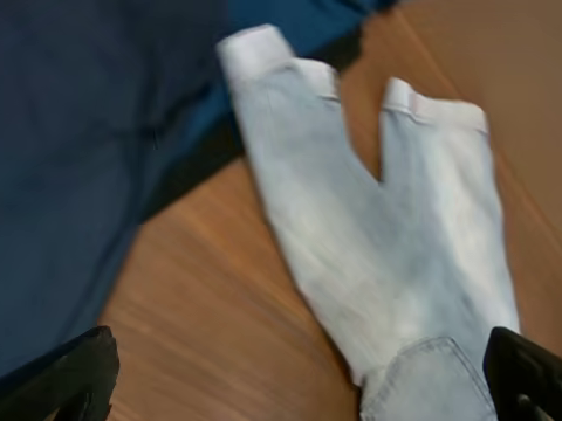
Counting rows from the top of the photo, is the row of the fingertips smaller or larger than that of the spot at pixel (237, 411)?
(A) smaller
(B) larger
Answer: (A)
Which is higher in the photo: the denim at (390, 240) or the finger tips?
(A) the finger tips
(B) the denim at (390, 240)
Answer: (B)
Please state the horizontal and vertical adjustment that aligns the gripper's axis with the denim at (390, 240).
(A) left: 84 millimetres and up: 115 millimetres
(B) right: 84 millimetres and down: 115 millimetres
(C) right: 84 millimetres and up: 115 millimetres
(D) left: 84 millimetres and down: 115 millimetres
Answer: (B)
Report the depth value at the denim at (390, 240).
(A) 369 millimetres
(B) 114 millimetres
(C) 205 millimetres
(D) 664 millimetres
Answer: (A)
